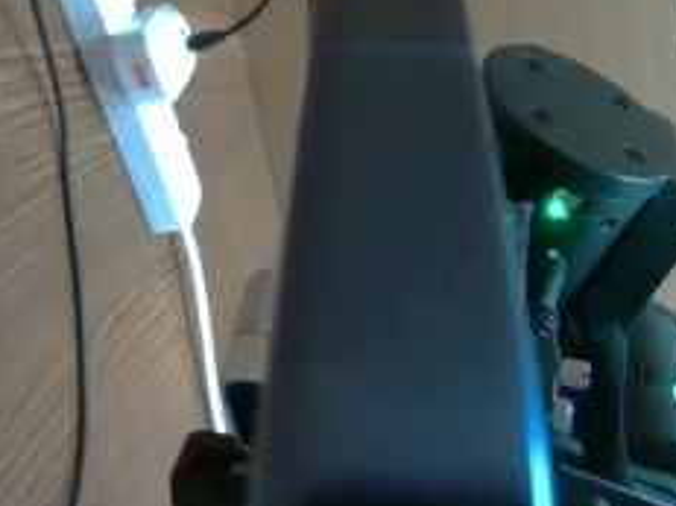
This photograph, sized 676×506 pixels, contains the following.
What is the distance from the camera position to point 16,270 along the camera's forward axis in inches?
18.76

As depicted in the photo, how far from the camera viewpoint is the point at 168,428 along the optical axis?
2.083ft

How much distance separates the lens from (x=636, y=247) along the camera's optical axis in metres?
0.26

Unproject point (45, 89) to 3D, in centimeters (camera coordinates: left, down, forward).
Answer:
(16.6, -9.3, 53.2)

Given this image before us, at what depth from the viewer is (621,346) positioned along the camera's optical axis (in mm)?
276

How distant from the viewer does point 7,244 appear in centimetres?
47.4

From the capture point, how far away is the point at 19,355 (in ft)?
1.54

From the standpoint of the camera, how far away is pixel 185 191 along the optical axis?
658mm

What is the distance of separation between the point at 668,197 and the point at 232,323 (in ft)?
1.88

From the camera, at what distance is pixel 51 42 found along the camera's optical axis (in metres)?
0.55

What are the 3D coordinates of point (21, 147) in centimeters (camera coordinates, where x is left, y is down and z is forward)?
(16.8, -5.6, 49.9)

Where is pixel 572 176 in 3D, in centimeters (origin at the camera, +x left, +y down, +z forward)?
(-5.7, -1.9, 23.1)

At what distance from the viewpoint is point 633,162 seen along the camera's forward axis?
24.1cm

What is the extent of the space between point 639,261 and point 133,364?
1.321 ft

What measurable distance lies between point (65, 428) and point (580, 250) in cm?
34.2
